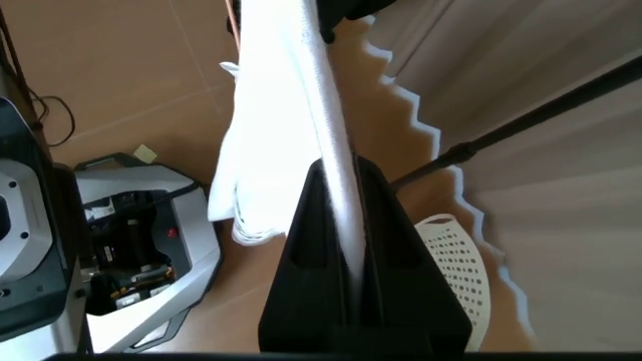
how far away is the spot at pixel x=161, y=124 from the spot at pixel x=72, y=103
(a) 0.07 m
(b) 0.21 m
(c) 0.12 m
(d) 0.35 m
(d) 0.35 m
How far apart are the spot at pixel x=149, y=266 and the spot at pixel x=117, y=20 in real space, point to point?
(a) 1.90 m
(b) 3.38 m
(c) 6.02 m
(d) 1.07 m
(d) 1.07 m
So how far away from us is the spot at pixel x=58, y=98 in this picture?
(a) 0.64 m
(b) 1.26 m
(b) 1.26 m
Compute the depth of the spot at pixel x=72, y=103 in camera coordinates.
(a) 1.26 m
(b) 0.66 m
(a) 1.26 m
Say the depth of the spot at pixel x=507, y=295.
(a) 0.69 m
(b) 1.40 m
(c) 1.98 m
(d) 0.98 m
(b) 1.40 m
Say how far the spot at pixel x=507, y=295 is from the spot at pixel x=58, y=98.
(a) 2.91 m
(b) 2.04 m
(b) 2.04 m
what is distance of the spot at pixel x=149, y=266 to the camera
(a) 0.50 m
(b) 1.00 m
(b) 1.00 m
